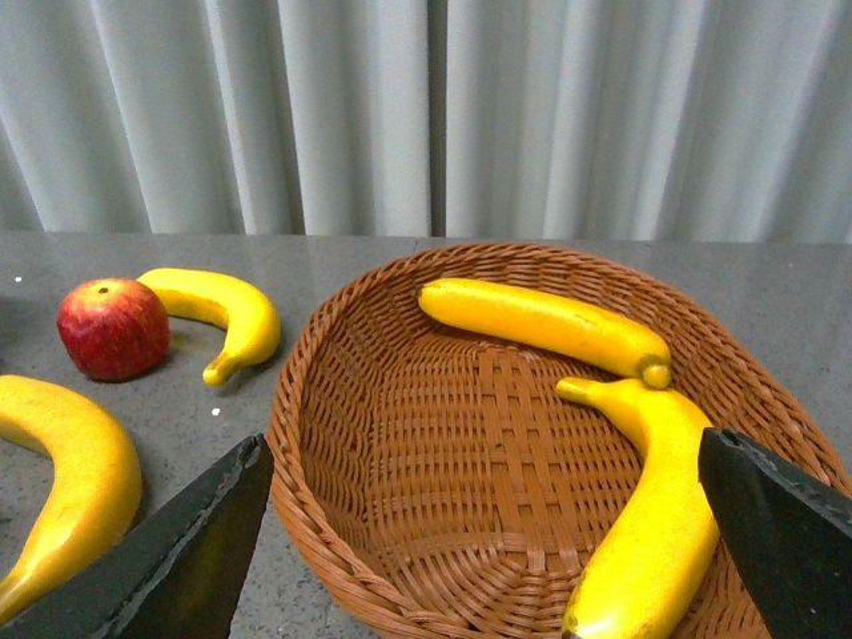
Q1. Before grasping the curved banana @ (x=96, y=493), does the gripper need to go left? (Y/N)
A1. Y

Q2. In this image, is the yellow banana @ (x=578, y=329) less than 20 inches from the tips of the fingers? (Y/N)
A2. Y

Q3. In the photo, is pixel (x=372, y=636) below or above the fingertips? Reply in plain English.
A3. In the photo, pixel (x=372, y=636) is below the fingertips.

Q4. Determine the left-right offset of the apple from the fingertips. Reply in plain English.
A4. Looks like 8.9 inches to the left.

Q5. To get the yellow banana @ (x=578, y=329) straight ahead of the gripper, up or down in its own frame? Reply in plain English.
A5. It's down.

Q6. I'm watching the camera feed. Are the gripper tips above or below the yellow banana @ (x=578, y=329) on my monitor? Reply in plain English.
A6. The gripper tips appear below the yellow banana @ (x=578, y=329) in the image.

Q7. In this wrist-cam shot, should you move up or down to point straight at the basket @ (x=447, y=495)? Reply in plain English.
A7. Down, in the camera frame.

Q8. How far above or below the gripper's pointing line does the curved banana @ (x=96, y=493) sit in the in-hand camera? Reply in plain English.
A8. It's 4.9 inches down.

